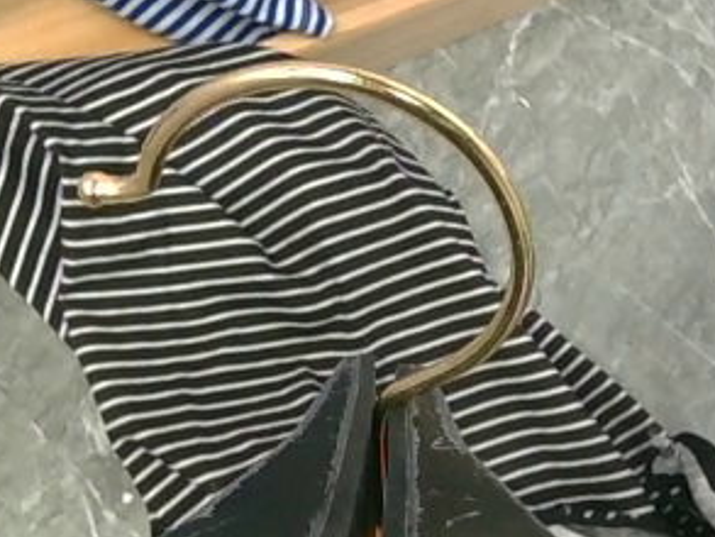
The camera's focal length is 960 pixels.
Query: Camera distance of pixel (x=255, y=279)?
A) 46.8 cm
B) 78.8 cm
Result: A)
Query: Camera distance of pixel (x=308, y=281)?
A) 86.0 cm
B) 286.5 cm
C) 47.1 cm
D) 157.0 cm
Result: C)
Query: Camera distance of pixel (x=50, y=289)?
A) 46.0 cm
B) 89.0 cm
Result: A)
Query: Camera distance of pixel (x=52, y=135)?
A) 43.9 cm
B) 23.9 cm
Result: A)
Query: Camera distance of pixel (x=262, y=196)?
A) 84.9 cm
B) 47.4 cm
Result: B)
